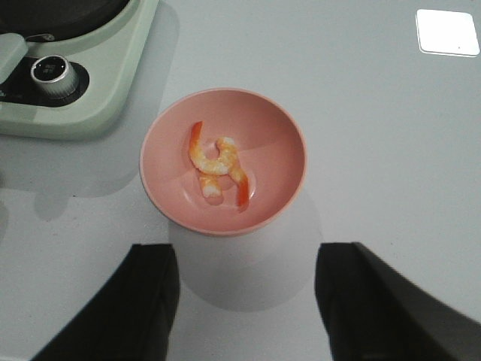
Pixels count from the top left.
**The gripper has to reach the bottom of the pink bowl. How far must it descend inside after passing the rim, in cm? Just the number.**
5.2

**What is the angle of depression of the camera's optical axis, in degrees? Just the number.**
64

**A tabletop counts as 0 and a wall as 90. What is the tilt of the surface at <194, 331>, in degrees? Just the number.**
0

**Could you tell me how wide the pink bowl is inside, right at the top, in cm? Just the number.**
12.6

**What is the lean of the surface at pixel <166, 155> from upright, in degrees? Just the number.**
27

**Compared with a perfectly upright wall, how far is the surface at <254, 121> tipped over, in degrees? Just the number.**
27

